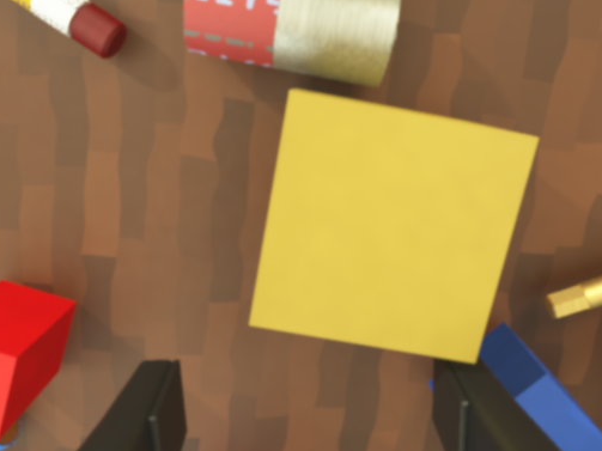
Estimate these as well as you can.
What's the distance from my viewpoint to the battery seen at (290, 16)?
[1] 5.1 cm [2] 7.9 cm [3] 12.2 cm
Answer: 3
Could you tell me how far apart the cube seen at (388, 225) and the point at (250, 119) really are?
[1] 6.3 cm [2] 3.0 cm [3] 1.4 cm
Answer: 1
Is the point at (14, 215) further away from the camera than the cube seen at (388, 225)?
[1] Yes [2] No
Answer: 1
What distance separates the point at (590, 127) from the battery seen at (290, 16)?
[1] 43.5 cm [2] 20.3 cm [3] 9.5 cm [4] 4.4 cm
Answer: 3
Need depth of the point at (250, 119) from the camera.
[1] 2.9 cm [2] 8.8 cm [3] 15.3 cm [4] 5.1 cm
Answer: 3
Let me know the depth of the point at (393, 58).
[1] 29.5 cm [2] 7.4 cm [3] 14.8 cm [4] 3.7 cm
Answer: 3
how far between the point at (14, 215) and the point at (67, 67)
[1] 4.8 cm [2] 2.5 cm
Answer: 1
